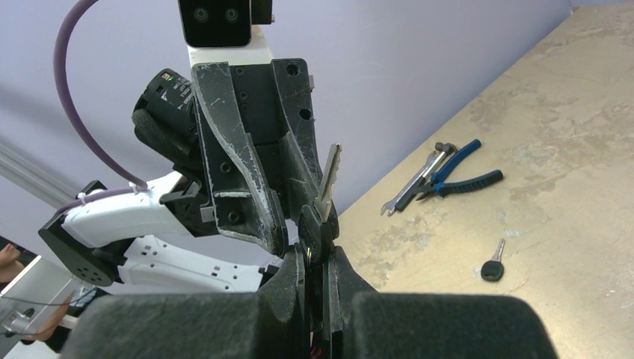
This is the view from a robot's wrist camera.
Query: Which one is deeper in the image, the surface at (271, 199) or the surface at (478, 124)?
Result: the surface at (478, 124)
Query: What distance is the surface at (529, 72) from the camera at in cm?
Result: roughly 63.4 cm
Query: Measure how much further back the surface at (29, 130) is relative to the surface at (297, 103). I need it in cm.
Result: roughly 40.6 cm
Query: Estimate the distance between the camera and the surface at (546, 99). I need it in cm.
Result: roughly 55.3 cm
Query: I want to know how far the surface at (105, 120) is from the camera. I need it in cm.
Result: roughly 61.1 cm
